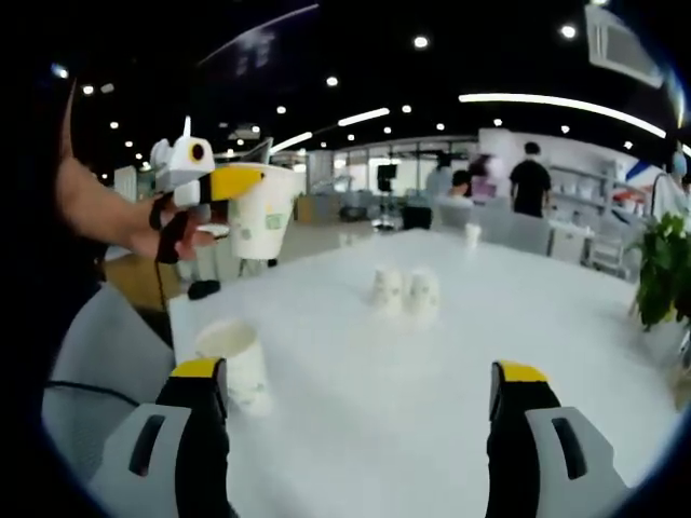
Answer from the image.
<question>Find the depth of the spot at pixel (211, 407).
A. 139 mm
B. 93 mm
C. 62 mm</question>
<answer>C</answer>
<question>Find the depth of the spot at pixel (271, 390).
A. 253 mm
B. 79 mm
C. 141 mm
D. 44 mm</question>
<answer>A</answer>
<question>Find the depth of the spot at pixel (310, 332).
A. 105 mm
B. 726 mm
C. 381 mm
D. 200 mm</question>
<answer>C</answer>
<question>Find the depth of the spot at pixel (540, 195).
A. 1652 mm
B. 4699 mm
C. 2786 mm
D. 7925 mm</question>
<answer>A</answer>
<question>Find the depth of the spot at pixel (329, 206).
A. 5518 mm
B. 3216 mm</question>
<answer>A</answer>
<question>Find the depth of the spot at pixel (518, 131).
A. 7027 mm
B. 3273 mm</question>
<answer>B</answer>
